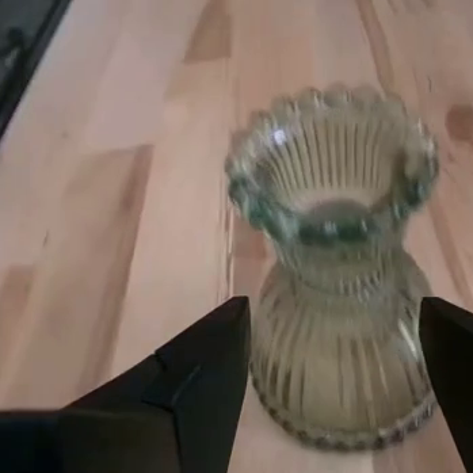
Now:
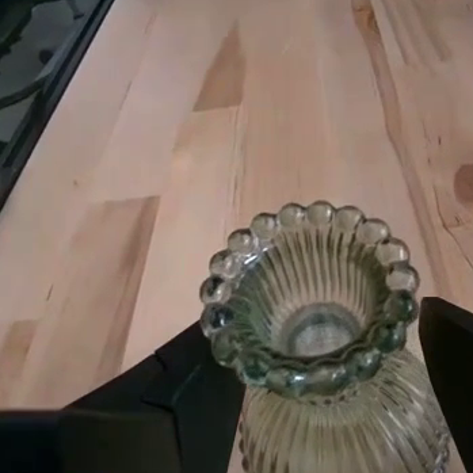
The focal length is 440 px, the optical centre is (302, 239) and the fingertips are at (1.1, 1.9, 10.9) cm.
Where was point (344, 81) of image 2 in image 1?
[334, 31]
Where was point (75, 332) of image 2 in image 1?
[75, 273]
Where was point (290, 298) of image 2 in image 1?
[306, 191]
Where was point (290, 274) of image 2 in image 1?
[306, 164]
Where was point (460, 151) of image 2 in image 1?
[450, 93]
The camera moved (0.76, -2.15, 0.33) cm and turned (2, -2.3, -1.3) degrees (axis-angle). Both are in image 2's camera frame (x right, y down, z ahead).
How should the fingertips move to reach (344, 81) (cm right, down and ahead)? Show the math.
In image 1: (334, 31)
Lens distortion: small, but the point shifts too little to triangulate reliably
Estimated depth ≈ 28.1 cm
Right of the camera = (x - centre x) * depth / focal length = (344 - 302) * 28.1 / 440 = 2.7 cm
Down from the camera = (y - centre y) * depth / focal length = (81 - 239) * 28.1 / 440 = -10.1 cm
From the fingertips = (right, down, depth) - fingertips = (2.7, -10.1, 28.1) - (1.1, 1.9, 10.9) = (1.6, -12.0, 17.2) cm
Would closing now pinch that exact spot? no
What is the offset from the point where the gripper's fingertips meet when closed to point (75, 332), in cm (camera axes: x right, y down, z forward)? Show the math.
In image 1: (75, 273)
Lens distortion: small
With the camera's turn undone = (75, 273) rotated by (-2, 2.3, 1.3) degrees = (95, 283)
Parallax in y = 283 - 332 = -49 px
Pixels from centre = 283 - 239 = 44 px
Depth = (focal length * move down - pixels from centre * move ahead) / parallax = (440 * (-2.15) - 44 * 0.33) / (-49) = (-946 - 14.52) / (-49) = -960.52 / (-49) = 19.6 cm
Right of the camera = (x - centre x) * depth / focal length = (75 - 302) * 19.6 / 440 = -10.1 cm
Down from the camera = (y - centre y) * depth / focal length = (332 - 239) * 19.6 / 440 = 4.1 cm
From the fingertips = (right, down, depth) - fingertips = (-10.1, 4.1, 19.6) - (1.1, 1.9, 10.9) = (-11.2, 2.2, 8.7) cm
Would closing now pinch that exact spot? no
